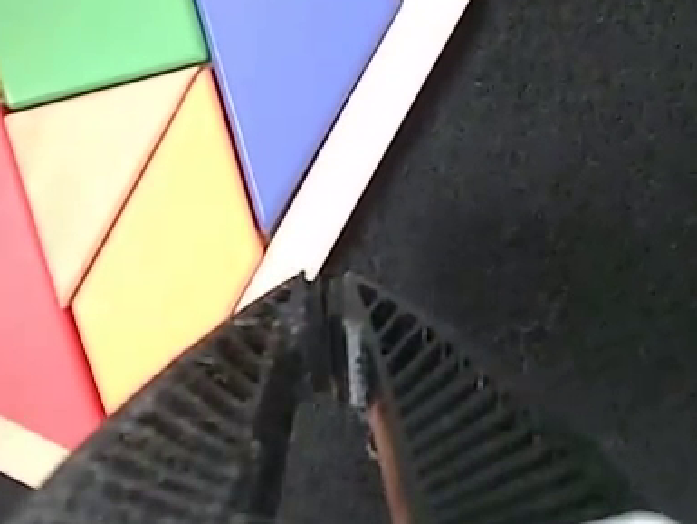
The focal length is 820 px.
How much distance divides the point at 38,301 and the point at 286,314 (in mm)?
62

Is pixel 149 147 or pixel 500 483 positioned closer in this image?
pixel 500 483

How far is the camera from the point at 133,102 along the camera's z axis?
0.502ft

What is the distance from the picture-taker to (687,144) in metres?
0.156

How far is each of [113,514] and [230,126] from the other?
0.083m

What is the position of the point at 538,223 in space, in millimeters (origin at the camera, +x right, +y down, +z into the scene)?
(37, -7, 159)

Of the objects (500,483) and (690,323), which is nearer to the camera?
(500,483)

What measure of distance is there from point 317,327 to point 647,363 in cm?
7.3

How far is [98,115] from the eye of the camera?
15.4 centimetres

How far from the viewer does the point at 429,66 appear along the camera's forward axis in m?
0.152

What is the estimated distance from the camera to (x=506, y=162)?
0.157m

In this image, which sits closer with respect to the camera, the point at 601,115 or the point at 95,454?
the point at 95,454

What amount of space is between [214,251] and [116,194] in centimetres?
2.1

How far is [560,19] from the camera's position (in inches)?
5.98

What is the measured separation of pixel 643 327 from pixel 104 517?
112 millimetres

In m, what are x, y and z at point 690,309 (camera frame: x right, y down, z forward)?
(0.068, 0.009, 0.162)

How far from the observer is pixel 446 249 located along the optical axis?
0.160 meters

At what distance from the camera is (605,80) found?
154 millimetres

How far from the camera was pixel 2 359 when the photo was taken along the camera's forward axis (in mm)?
162

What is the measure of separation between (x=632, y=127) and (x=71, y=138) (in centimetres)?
10.6

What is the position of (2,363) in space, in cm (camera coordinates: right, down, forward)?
(-6.5, 1.9, 16.2)
